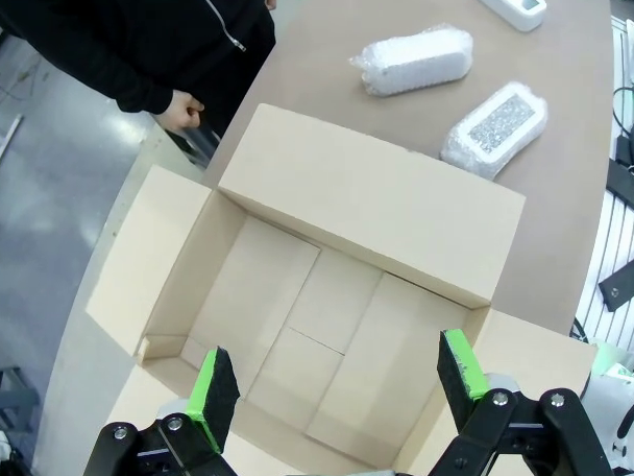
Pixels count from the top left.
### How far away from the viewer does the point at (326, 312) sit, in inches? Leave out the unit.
19.4

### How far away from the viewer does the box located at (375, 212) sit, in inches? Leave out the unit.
15.8

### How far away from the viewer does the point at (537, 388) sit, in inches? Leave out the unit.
12.0

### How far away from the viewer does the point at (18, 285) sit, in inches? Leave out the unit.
71.2

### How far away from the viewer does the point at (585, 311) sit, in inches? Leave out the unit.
21.3

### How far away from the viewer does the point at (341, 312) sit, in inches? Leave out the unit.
19.2

